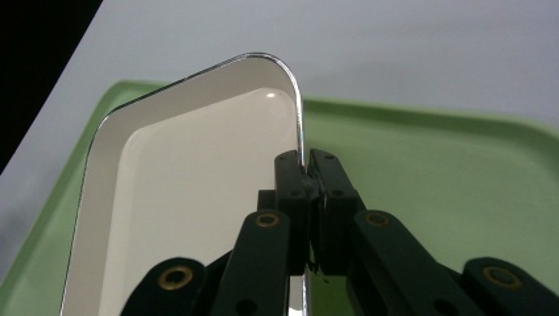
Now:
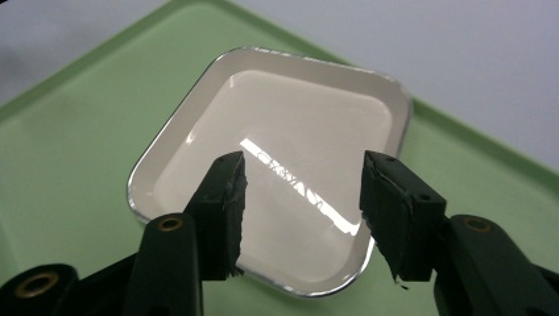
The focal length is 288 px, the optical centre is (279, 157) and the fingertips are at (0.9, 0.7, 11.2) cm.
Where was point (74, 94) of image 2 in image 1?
[54, 234]
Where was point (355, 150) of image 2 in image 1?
[267, 163]
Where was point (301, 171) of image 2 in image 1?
[229, 225]
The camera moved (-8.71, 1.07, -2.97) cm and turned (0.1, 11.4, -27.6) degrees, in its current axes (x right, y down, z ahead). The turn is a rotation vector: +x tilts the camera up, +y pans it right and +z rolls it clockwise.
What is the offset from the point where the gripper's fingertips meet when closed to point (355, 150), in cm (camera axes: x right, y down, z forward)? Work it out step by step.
In image 1: (267, 163)
Lens distortion: small
Without the rotation = (267, 163) rotated by (-0.1, -11.4, 27.6) degrees = (209, 143)
Shift in x = 209 − 355 = -146 px
Pixels from centre = 209 − 279 = -70 px
Depth = (focal length × move right − pixels from centre × move ahead) ÷ shift = (288 × (-8.71) − (-70) × (-2.97)) ÷ (-146) = (-2508.48 − 207.9) ÷ (-146) = -2716.38 ÷ (-146) = 18.6 cm
Right of the camera = (x − centre x) × depth ÷ focal length = (355 − 279) × 18.6 ÷ 288 = 4.9 cm
Down from the camera = (y − centre y) × depth ÷ focal length = (150 − 157) × 18.6 ÷ 288 = -0.5 cm
From the fingertips = (right, down, depth) − fingertips = (4.9, -0.5, 18.6) − (0.9, 0.7, 11.2) = (4.0, -1.2, 7.4) cm
Would the fingertips close on that exact spot? no
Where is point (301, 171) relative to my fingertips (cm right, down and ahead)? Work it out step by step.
In image 1: (229, 225)
Lens distortion: small
Without the rotation = (229, 225) rotated by (-0.1, -11.4, 27.6) degrees = (141, 183)
Shift in x = 141 − 301 = -160 px
Pixels from centre = 141 − 279 = -138 px
Depth = (focal length × move right − pixels from centre × move ahead) ÷ shift = (288 × (-8.71) − (-138) × (-2.97)) ÷ (-160) = (-2508.48 − 409.86) ÷ (-160) = -2918.34 ÷ (-160) = 18.2 cm
Right of the camera = (x − centre x) × depth ÷ focal length = (301 − 279) × 18.2 ÷ 288 = 1.4 cm
Down from the camera = (y − centre y) × depth ÷ focal length = (171 − 157) × 18.2 ÷ 288 = 0.9 cm
From the fingertips = (right, down, depth) − fingertips = (1.4, 0.9, 18.2) − (0.9, 0.7, 11.2) = (0.5, 0.2, 7.0) cm
Would the fingertips close on that exact spot? no
